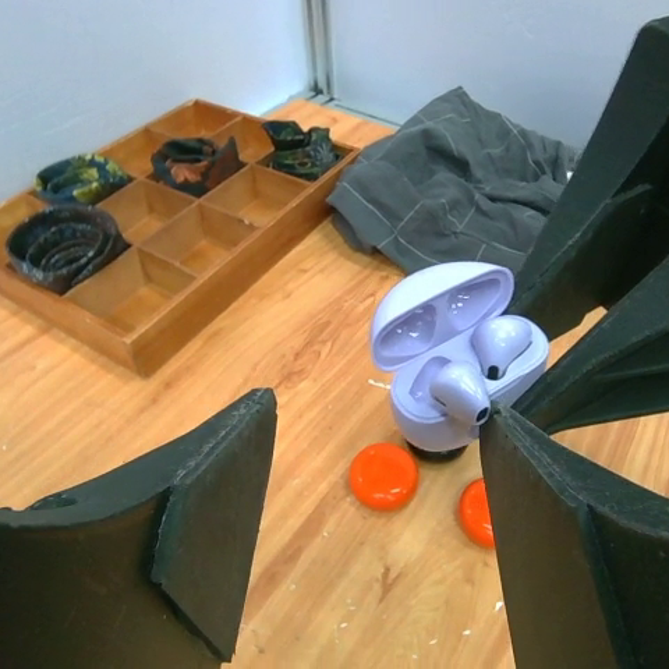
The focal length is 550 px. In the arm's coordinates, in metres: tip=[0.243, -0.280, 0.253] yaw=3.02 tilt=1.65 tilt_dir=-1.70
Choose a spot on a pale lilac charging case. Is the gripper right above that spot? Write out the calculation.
Pale lilac charging case: pixel (425, 321)
Going straight down, the gripper lands at: (384, 655)
Gap right in the picture ≈ 0.015 m
Gap up in the picture ≈ 0.019 m
Picture right, in the arm's axes = (cos(yaw), sin(yaw)) = (cos(3.02), sin(3.02)) = (-0.993, 0.121)
Picture up, in the arm's axes = (-sin(yaw), cos(yaw)) = (-0.121, -0.993)
Move = gap right × picture right + gap up × picture up = 0.015 × (-0.993, 0.121) + 0.019 × (-0.121, -0.993) = (-0.017, -0.017) m
Goal = tip + move = (0.243, -0.280) + (-0.017, -0.017) = (0.226, -0.297) m
Distance to move = √((-0.017)² + (-0.017)²) = 0.024 m
Lined up (within 0.02 m)? 0.024 ≥ 0.02, so no
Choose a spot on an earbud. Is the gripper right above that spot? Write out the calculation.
Earbud: pixel (502, 337)
Going straight down, the gripper lands at: (384, 655)
Gap right in the picture ≈ 0.035 m
Gap up in the picture ≈ 0.012 m
Picture right, in the arm's axes = (cos(yaw), sin(yaw)) = (cos(3.02), sin(3.02)) = (-0.993, 0.121)
Picture up, in the arm's axes = (-sin(yaw), cos(yaw)) = (-0.121, -0.993)
Move = gap right × picture right + gap up × picture up = 0.035 × (-0.993, 0.121) + 0.012 × (-0.121, -0.993) = (-0.036, -0.008) m
Goal = tip + move = (0.243, -0.280) + (-0.036, -0.008) = (0.207, -0.288) m
Distance to move = √((-0.036)² + (-0.008)²) = 0.037 m
Lined up (within 0.02 m)? 0.037 ≥ 0.02, so no
